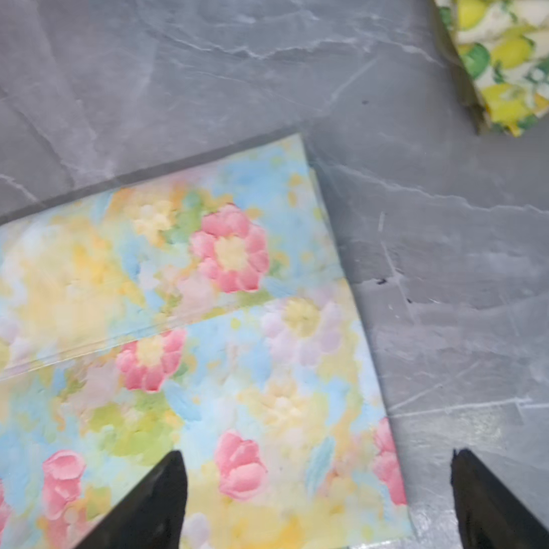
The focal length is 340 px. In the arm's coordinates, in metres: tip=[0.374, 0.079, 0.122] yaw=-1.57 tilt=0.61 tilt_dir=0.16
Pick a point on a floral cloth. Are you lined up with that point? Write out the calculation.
Floral cloth: at (140, 323)
Where the gripper would land if it went straight down: (340, 395)
Offset right in the picture ~ -0.125 m
Offset up in the picture ~ 0.039 m
Picture right, in the arm's axes = (cos(yaw), sin(yaw)) = (cos(-1.57), sin(-1.57)) = (0.001, -1.000)
Picture up, in the arm's axes = (-sin(yaw), cos(yaw)) = (1.000, 0.001)
Move = offset right * picture right + offset up * picture up = -0.125 * (0.001, -1.000) + 0.039 * (1.000, 0.001) = (0.039, 0.125) m
Goal = tip + move = (0.374, 0.079) + (0.039, 0.125) = (0.413, 0.204) m
Length of the move = sqrt(0.039**2 + 0.125**2) = 0.131 m
Lined up (within 0.02 m)? 0.131 >= 0.02, so no
